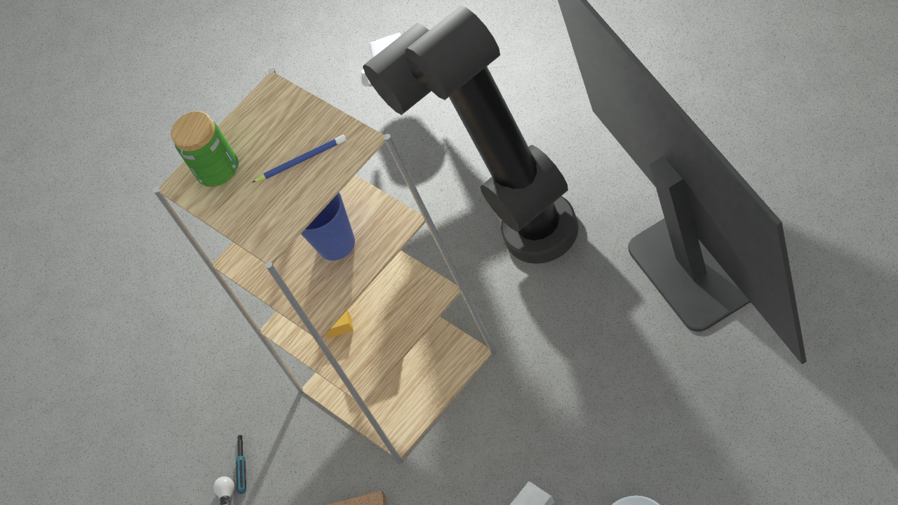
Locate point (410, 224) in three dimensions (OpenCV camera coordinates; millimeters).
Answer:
(-56, -40, 2348)

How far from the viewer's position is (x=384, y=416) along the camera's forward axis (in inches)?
104.45

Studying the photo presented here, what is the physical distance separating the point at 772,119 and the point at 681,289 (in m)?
0.368

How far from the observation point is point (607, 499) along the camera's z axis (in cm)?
247.4

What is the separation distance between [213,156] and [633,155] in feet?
2.562

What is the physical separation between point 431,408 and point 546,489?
24.9 centimetres

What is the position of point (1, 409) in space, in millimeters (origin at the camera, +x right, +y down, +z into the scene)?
(-796, 280, 2877)

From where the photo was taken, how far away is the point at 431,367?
267.9 centimetres

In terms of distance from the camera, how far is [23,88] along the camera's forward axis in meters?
3.312

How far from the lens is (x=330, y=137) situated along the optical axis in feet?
7.263

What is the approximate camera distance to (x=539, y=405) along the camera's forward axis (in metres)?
2.593

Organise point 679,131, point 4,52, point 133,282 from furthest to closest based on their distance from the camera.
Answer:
point 4,52 > point 133,282 > point 679,131

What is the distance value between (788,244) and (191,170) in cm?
100.6

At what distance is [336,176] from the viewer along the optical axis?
217.3 centimetres

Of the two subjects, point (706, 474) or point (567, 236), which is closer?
point (706, 474)

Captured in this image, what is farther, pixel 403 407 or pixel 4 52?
pixel 4 52

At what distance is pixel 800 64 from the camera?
111.08 inches

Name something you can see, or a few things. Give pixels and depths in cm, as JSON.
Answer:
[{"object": "screwdriver", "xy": [240, 468], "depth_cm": 265.9}, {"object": "pen", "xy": [302, 158], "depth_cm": 219.6}]
